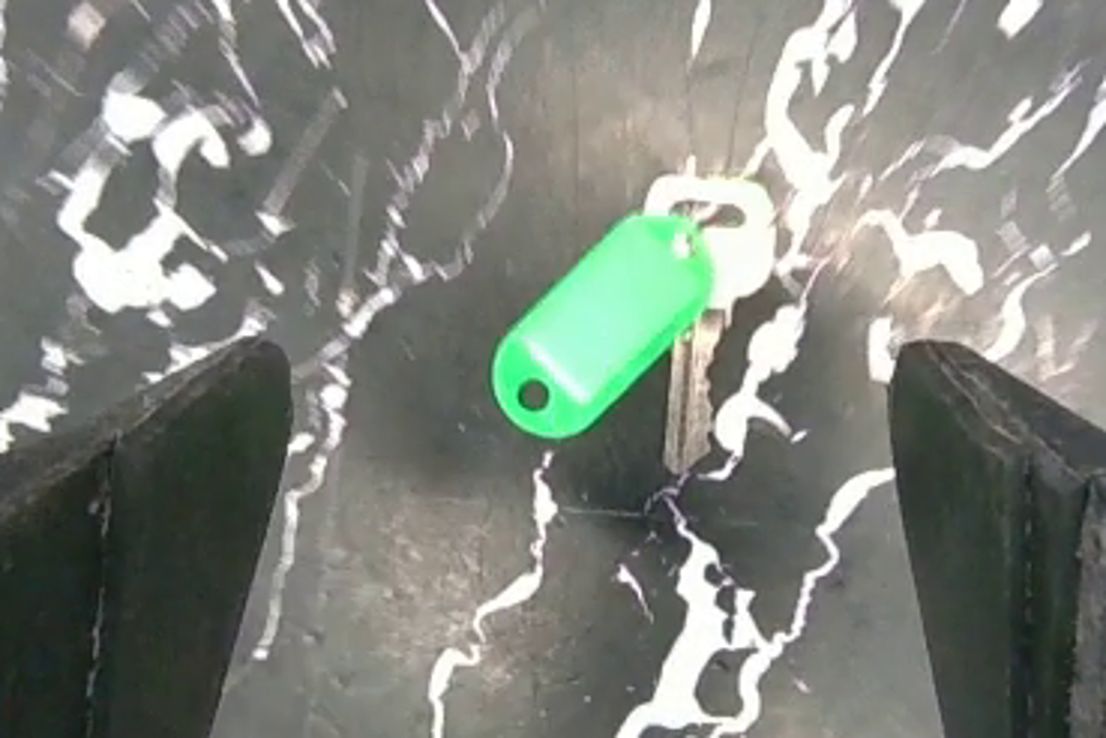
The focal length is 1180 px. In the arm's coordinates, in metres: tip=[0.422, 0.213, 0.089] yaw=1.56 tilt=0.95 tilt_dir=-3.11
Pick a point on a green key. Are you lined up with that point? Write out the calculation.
Green key: pixel (600, 328)
Spot straight below the gripper: (613, 346)
Gap right in the image ≈ -0.002 m
Gap up in the image ≈ 0.003 m
Image right, in the arm's axes = (cos(yaw), sin(yaw)) = (cos(1.56), sin(1.56)) = (0.011, 1.000)
Image up, in the arm's axes = (-sin(yaw), cos(yaw)) = (-1.000, 0.011)
Move = gap right × image right + gap up × image up = -0.002 × (0.011, 1.000) + 0.003 × (-1.000, 0.011) = (-0.003, -0.002) m
New position = tip + move = (0.422, 0.213) + (-0.003, -0.002) = (0.419, 0.211) m
Distance to move = √((-0.003)² + (-0.002)²) = 0.004 m
Lined up (within 0.02 m)? 0.004 < 0.02, so yes
